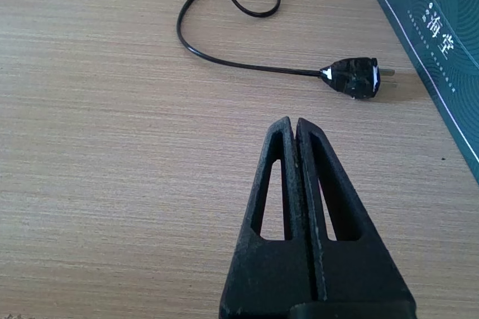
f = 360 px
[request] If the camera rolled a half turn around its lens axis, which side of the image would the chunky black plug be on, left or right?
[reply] left
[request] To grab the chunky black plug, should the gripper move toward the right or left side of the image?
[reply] right
